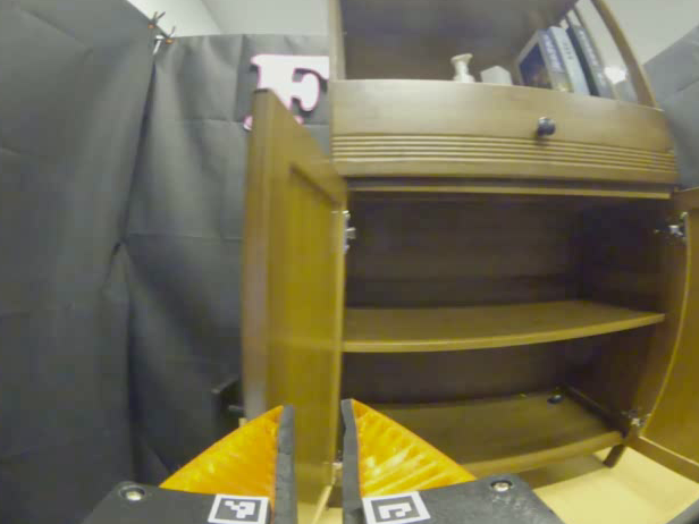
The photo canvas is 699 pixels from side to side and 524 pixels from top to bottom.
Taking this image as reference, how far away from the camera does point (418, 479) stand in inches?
2.98

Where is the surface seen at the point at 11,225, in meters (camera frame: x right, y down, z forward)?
(-0.674, -0.059, 0.494)

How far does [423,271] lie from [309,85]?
86.6 centimetres

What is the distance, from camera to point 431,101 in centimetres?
45.3

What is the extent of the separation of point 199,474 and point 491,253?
803 millimetres

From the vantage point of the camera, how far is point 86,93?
680mm

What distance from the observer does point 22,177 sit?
515mm

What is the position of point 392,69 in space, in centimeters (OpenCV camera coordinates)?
(13.1, -58.9, 86.2)

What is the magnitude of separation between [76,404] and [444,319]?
823 mm

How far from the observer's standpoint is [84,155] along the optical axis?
70.1 cm

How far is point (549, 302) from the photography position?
72.6 cm

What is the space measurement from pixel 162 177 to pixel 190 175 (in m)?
0.086

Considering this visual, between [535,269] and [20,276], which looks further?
[535,269]

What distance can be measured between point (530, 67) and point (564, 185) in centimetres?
54.1

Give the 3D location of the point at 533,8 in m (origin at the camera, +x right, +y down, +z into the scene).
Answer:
(0.499, -0.691, 0.612)

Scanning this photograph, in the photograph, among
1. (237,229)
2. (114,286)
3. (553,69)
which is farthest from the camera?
(237,229)

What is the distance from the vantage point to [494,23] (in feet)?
2.328

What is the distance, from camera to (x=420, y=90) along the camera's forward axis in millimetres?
454

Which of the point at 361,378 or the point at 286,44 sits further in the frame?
the point at 286,44

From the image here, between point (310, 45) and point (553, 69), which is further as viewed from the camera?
point (310, 45)

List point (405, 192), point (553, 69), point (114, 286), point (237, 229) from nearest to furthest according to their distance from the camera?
point (405, 192) < point (553, 69) < point (114, 286) < point (237, 229)

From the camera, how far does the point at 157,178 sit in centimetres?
95.1

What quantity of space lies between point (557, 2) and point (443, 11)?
0.319 m
